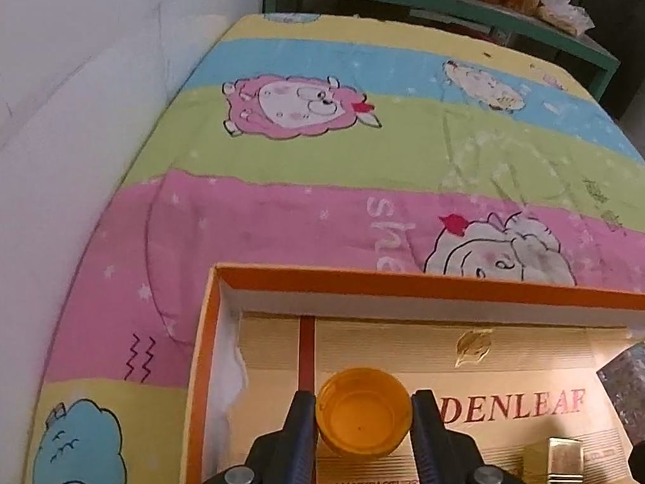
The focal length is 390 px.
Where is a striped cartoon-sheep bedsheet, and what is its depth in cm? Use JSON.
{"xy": [338, 137], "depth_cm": 24.9}
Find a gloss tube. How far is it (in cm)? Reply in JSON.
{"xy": [564, 467], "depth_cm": 12.2}
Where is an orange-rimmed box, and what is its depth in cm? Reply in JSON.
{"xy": [458, 284], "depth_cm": 15.4}
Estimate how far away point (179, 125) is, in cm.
23.8
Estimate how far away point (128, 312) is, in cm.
15.5
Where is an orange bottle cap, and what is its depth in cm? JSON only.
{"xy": [364, 421], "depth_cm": 12.3}
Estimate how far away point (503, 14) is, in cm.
60.7
